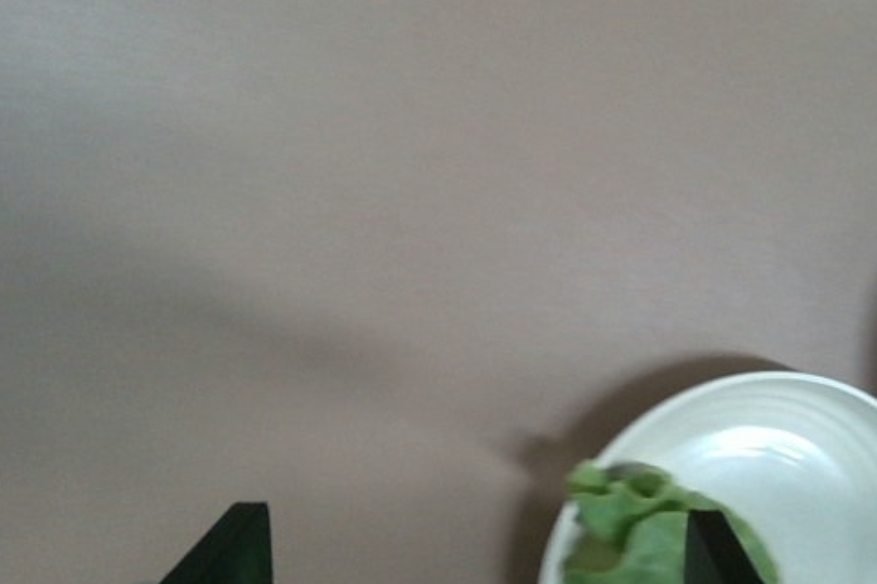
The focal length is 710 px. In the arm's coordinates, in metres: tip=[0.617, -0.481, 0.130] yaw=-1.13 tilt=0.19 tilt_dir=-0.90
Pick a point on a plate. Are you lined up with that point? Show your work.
Plate: pixel (839, 486)
Going straight down, the gripper lands at: (439, 410)
Offset right in the picture ≈ 0.180 m
Offset up in the picture ≈ -0.044 m
Picture right, in the arm's axes = (cos(yaw), sin(yaw)) = (cos(-1.13), sin(-1.13)) = (0.427, -0.904)
Picture up, in the arm's axes = (-sin(yaw), cos(yaw)) = (0.904, 0.427)
Move = offset right * picture right + offset up * picture up = 0.180 * (0.427, -0.904) + (-0.044) * (0.904, 0.427) = (0.037, -0.182) m
Target = tip + move = (0.617, -0.481) + (0.037, -0.182) = (0.654, -0.663) m
Distance to move = sqrt(0.037^2 + (-0.182)^2) = 0.186 m
Lined up (within 0.02 m)? 0.186 >= 0.02, so no
